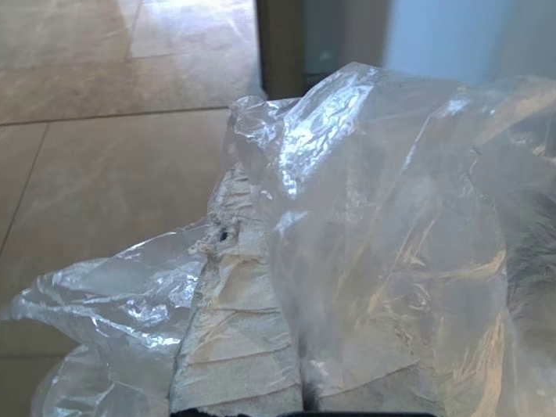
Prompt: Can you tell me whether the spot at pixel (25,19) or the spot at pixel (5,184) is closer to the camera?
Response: spot at pixel (5,184)

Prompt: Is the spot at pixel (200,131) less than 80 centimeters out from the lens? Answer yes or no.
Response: No.

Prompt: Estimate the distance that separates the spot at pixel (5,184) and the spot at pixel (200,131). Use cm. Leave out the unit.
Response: 45.2

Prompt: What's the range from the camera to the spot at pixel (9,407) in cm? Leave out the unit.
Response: 75.1

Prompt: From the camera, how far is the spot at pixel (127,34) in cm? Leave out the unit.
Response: 145.5

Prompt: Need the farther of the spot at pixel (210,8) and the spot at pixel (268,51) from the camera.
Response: spot at pixel (210,8)

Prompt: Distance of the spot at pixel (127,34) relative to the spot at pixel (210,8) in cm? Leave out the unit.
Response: 26.9

